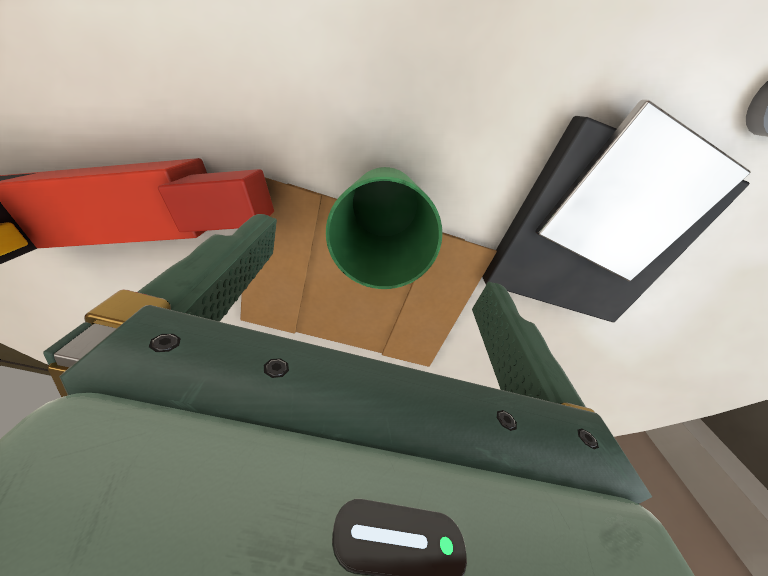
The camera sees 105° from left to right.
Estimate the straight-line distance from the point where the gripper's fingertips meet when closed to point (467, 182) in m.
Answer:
0.131

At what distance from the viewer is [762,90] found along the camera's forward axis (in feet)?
0.639

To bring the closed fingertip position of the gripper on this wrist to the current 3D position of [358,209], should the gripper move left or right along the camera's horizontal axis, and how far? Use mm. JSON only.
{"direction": "left", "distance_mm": 20}

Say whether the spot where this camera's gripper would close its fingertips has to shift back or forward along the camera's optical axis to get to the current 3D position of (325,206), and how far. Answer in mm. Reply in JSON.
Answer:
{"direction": "forward", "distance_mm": 95}

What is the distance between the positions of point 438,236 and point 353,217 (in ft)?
0.304

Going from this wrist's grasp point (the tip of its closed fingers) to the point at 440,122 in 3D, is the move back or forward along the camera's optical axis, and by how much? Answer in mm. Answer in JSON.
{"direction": "forward", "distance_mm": 61}

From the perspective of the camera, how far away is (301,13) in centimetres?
18.4

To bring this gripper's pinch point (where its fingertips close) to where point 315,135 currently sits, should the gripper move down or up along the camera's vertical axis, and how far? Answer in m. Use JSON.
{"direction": "up", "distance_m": 0.104}

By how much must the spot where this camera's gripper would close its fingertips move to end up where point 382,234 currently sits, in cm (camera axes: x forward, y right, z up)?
(9.6, 0.0, 3.5)

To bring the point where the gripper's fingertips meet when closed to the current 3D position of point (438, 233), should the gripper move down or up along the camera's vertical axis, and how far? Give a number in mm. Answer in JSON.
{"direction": "up", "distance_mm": 20}

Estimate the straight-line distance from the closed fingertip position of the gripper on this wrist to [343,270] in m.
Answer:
0.033

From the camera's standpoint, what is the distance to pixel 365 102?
0.208 m

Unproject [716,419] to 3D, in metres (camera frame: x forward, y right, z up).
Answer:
(0.980, 1.114, -0.441)

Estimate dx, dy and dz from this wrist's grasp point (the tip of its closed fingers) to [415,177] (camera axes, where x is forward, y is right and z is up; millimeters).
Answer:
(83, 26, 78)

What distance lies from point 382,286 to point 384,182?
0.095 meters

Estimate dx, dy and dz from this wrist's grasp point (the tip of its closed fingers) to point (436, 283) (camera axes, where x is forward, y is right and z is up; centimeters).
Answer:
(13.0, 5.1, -0.6)

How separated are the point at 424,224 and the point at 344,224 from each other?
56 millimetres

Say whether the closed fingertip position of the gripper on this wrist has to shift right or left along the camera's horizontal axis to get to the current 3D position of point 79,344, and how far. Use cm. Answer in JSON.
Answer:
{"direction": "left", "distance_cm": 6.2}

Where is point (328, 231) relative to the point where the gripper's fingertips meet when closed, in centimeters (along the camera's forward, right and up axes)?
(1.2, -3.0, 2.1)

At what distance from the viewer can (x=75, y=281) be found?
30.2cm
